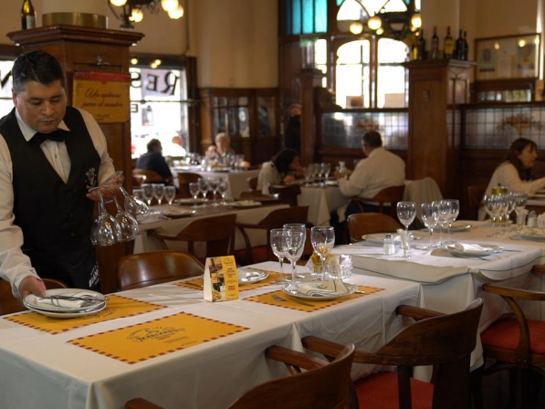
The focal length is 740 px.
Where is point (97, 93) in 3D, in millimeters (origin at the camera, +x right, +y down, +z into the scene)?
(-1070, -677, 4533)

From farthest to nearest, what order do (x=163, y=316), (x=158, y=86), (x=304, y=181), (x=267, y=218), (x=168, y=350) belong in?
(x=158, y=86) → (x=304, y=181) → (x=267, y=218) → (x=163, y=316) → (x=168, y=350)

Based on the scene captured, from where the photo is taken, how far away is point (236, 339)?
86.1 inches

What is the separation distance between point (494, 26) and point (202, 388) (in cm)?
1331

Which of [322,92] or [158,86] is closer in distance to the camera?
[322,92]

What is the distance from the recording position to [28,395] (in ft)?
6.71

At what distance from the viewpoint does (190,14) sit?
14145 mm

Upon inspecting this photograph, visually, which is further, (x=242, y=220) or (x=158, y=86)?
(x=158, y=86)

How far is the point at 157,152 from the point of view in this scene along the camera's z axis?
34.8 ft

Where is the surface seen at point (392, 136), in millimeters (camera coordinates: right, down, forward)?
(1596, -908, 9967)

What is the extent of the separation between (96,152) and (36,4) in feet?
30.9

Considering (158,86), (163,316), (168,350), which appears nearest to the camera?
(168,350)

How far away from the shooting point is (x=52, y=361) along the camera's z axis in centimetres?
200

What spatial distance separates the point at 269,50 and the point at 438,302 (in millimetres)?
12185

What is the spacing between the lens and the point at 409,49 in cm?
1364

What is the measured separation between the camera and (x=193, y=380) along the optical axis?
210 cm

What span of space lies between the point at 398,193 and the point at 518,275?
3.66 metres

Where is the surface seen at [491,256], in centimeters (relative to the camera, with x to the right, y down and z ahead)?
(103, 24, 353)

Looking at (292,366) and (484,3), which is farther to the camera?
(484,3)

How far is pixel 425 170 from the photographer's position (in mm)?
9401

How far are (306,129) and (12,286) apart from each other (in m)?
8.17

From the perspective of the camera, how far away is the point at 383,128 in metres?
10.0

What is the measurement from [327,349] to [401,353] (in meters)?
0.23
